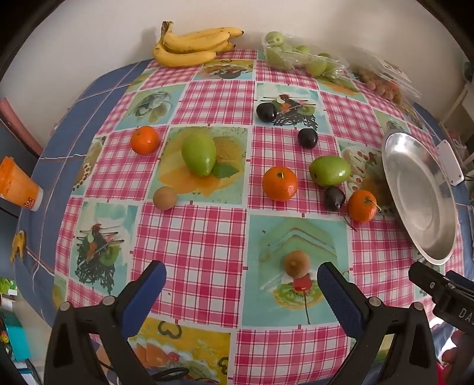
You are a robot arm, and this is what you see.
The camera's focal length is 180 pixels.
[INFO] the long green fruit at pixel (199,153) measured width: 4cm
